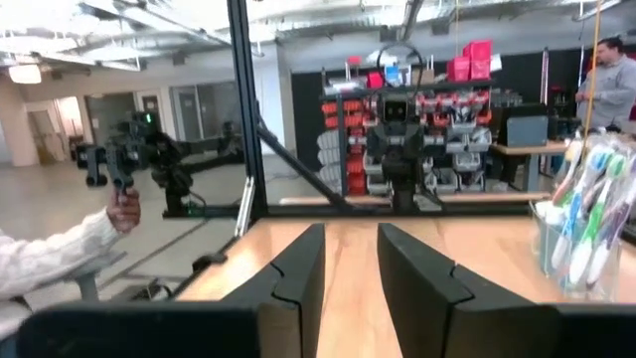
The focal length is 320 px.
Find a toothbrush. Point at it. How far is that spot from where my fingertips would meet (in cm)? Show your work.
Where the fingertips would meet: at (350, 235), depth ≈ 10.9 cm
Toothbrush: at (581, 254), depth ≈ 41.8 cm
Forward = object depth - fingertip depth = 41.8 - 10.9 = 30.9 cm
Right of the fingertips ≈ 33.4 cm
Down from the fingertips ≈ 7.8 cm
Total distance = √(forward² + right² + down²) = √(30.9² + 33.4² + 7.8²) = 46.2 cm
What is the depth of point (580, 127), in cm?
230.2
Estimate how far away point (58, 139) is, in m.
4.56
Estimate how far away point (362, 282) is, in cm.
48.8
